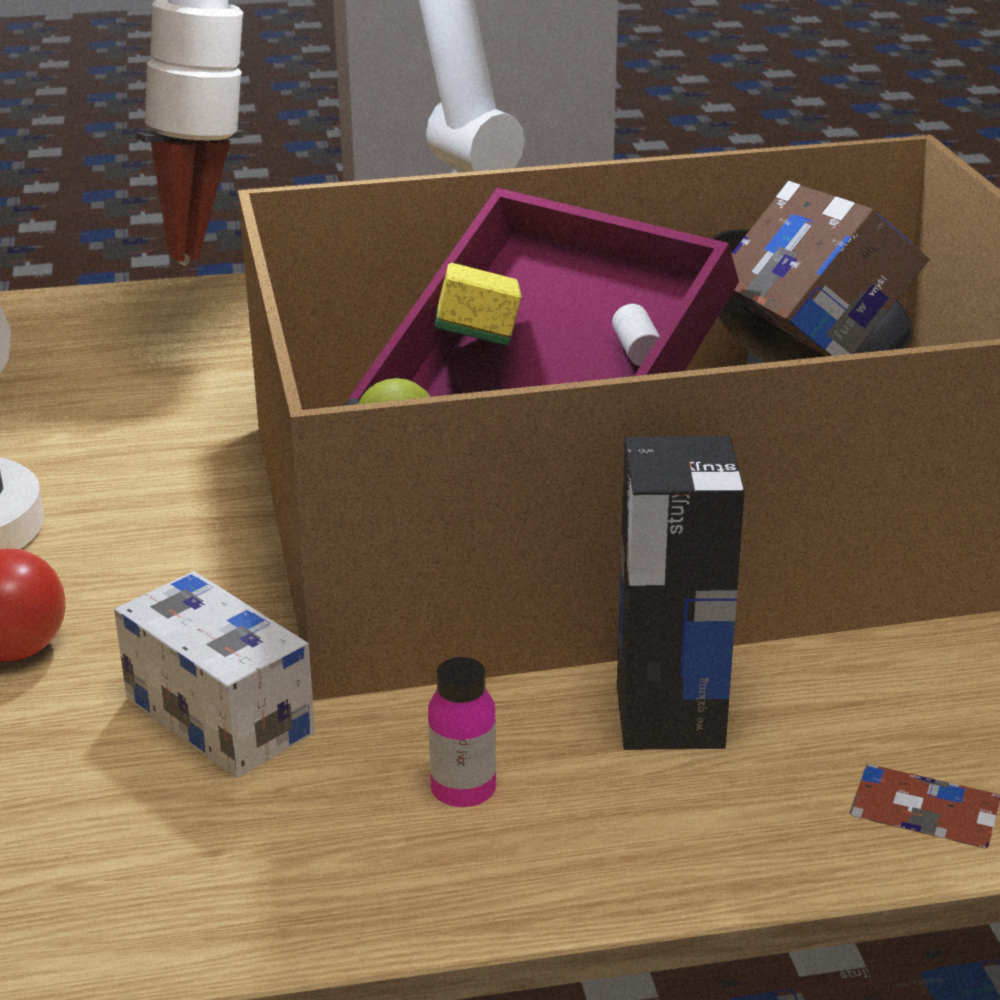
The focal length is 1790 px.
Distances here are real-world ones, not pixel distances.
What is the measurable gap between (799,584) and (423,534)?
0.912 ft

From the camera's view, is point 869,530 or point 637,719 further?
point 869,530

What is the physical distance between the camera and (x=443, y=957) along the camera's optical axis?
101.9cm

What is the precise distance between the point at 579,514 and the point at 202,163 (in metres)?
0.523

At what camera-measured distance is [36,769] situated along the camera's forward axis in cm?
116.5

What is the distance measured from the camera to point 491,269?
1.445 m

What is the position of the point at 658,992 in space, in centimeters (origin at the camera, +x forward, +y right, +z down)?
(204.7, 18.1, 56.3)

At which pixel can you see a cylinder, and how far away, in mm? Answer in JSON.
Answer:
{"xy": [635, 332], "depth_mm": 1313}

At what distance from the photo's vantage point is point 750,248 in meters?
1.405

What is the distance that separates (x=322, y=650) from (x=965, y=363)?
473 mm

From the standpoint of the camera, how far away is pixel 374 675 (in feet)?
4.027

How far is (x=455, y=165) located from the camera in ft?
5.521

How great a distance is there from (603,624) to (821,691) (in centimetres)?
15.7

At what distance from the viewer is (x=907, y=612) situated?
1297mm

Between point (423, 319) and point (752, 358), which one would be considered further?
point (752, 358)

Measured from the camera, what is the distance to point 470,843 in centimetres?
110.1

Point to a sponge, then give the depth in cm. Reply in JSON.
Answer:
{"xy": [478, 304], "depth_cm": 131.4}

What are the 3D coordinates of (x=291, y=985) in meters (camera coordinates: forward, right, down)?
(1.001, -0.117, 0.272)

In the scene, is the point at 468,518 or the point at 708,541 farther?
the point at 468,518
